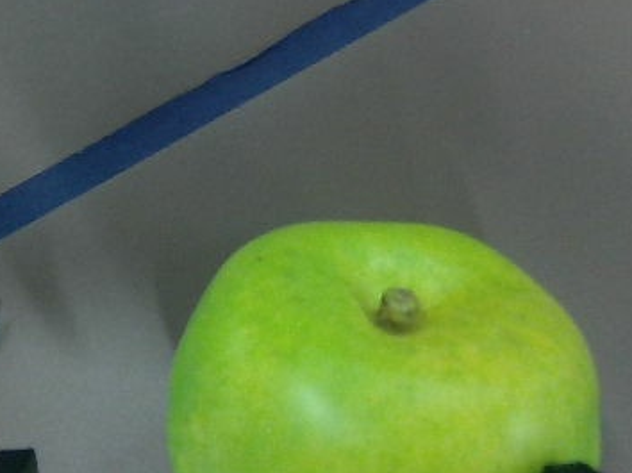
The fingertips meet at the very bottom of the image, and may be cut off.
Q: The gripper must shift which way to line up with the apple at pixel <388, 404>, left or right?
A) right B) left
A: A
